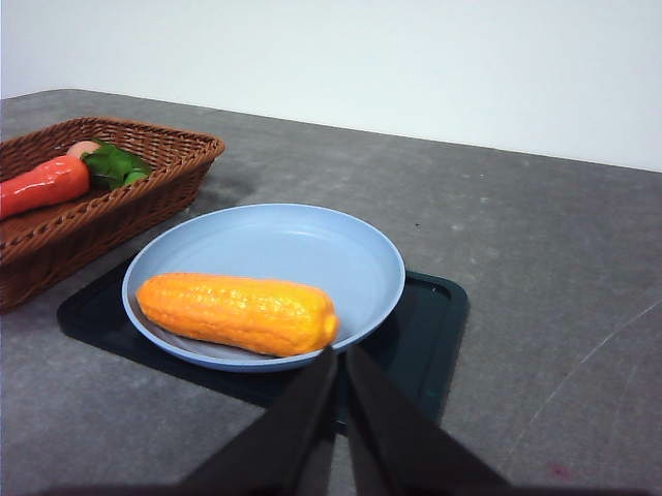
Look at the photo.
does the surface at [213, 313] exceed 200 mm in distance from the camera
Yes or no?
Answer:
Yes
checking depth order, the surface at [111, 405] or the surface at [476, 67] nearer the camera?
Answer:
surface at [111, 405]
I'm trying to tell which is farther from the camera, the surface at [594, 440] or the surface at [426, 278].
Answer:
surface at [426, 278]
